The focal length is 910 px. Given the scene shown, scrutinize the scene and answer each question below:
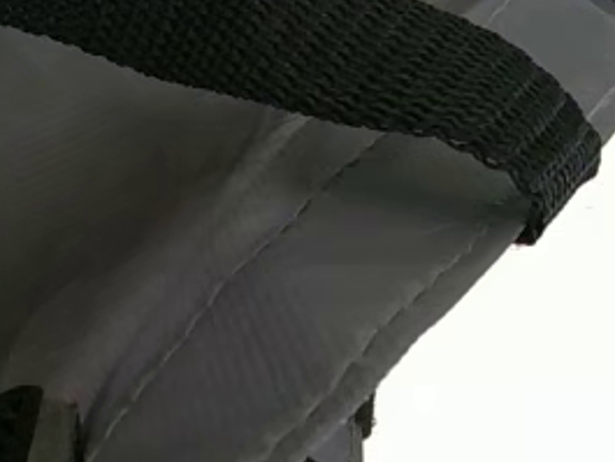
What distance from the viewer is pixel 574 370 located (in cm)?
48.7

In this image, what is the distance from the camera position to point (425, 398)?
1.370 feet

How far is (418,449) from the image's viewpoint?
0.408 m

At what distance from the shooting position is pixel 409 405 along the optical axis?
1.347ft

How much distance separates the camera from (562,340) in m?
0.486

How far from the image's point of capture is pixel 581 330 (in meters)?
0.498

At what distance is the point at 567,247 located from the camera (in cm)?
50.3
